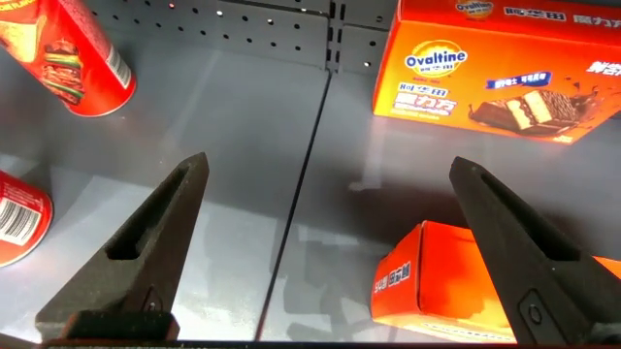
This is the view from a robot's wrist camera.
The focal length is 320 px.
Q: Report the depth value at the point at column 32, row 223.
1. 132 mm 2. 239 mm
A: 2.
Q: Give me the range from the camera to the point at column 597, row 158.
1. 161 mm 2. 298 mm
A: 2.
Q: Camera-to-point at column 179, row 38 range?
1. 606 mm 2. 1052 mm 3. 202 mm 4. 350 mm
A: 4.
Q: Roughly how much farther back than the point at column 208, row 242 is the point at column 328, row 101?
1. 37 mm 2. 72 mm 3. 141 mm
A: 2.
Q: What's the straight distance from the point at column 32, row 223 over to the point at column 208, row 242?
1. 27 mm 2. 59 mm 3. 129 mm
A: 3.
